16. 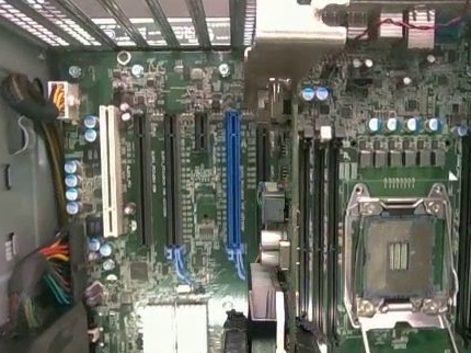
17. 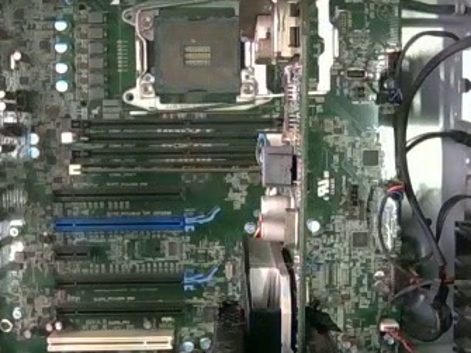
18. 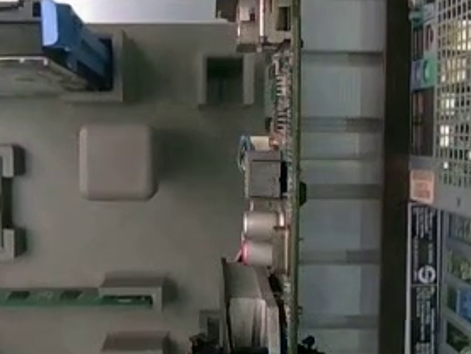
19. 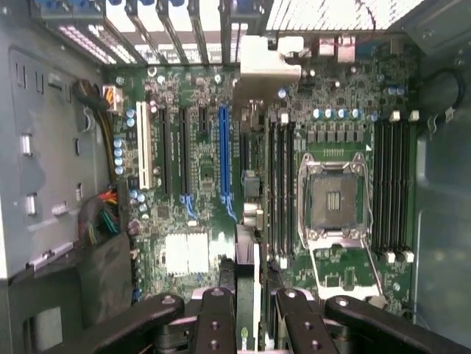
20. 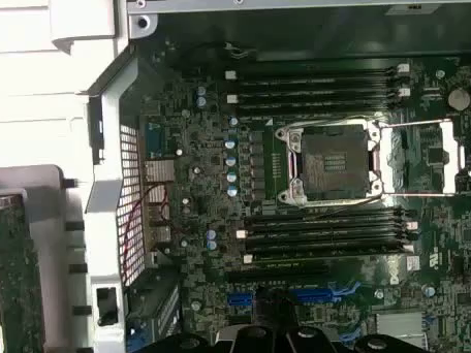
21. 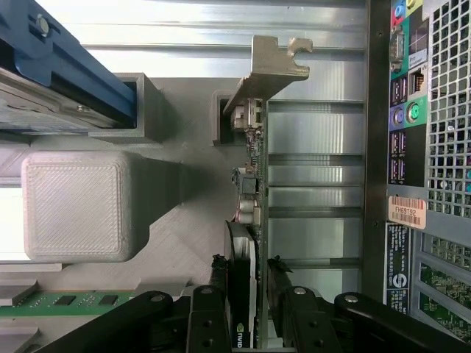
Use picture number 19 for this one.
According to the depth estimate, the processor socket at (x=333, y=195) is 31 cm from the camera.
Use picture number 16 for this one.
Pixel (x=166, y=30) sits 26 cm from the camera.
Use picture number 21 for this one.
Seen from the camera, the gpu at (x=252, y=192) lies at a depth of 14 cm.
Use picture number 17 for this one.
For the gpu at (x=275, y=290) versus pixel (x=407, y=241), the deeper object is pixel (x=407, y=241).
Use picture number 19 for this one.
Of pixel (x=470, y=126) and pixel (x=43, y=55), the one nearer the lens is pixel (x=43, y=55).
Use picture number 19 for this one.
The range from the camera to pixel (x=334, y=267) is 32 cm.
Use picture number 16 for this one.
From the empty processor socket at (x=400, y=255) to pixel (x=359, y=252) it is 3 cm.
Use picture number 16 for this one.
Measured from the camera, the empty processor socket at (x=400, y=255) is 30 cm away.
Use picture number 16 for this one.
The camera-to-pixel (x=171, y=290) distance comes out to 30 cm.
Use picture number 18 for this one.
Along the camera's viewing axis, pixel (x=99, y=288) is 37 cm out.
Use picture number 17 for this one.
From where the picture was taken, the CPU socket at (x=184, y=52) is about 38 cm away.
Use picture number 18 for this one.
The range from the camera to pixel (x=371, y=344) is 41 cm.
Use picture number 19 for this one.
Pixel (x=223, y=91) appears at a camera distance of 30 cm.
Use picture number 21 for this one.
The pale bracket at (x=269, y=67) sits 9 cm from the camera.
